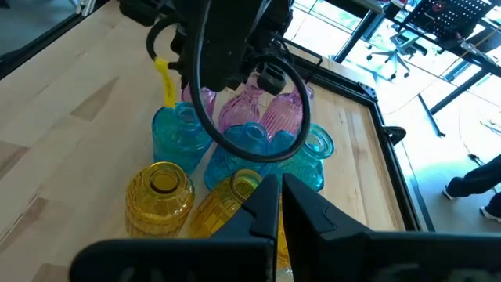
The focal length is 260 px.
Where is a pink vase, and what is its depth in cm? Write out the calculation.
Position in the image: (239, 113)
Edge pixels: (233, 98), (257, 120)
Apparent size = √((257 − 233)² + (120 − 98)²) = 33 px
True size ≈ 4.7 cm
Depth = focal length × true size ÷ apparent size = 260 × 4.7 ÷ 33 = 37.0 cm
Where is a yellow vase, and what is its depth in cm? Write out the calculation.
Position in the image: (160, 191)
Edge pixels: (126, 199), (193, 199)
Apparent size = 193 − 126 = 67 px
True size ≈ 5.8 cm
Depth = focal length × true size ÷ apparent size = 260 × 5.8 ÷ 67 = 22.5 cm
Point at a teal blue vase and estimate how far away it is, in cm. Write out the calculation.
Position in the image: (182, 138)
Edge pixels: (152, 125), (209, 145)
Apparent size = √((209 − 152)² + (145 − 125)²) = 60 px
True size ≈ 6.5 cm
Depth = focal length × true size ÷ apparent size = 260 × 6.5 ÷ 60 = 28.2 cm
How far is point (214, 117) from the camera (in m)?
0.420
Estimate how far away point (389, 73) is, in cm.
343.7
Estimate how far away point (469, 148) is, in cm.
291.1
